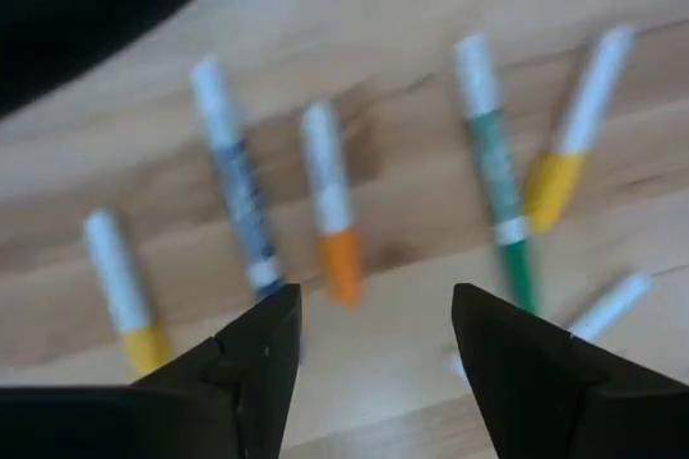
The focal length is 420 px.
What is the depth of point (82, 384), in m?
0.20
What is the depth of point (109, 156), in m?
0.16
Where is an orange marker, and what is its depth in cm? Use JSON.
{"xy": [334, 211], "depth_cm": 16.9}
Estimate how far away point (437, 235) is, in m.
0.19
